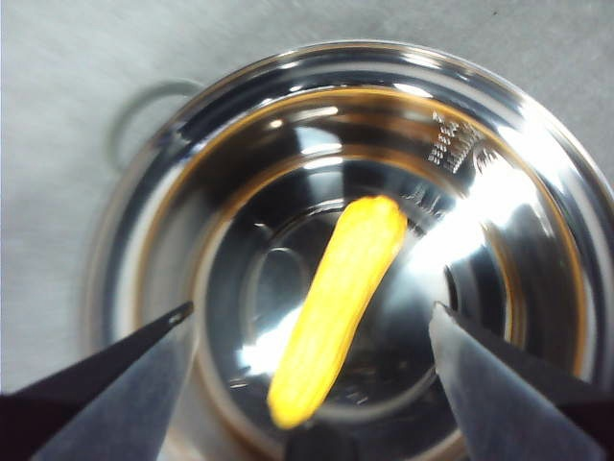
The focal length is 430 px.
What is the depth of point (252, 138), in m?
0.243
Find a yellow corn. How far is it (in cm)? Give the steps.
Location: (341, 297)
Endpoints: (275, 422), (388, 197)
Apparent size = sqrt((388 - 275)^2 + (422 - 197)^2) = 252 px
True size ≈ 13.7 cm
Distance from the camera = focal length * true size / apparent size = 430 * 13.7 / 252 = 23.4 cm
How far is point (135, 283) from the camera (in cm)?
20.3
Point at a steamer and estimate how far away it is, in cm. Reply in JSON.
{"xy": [124, 241], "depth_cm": 19.7}
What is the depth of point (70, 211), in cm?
35.1
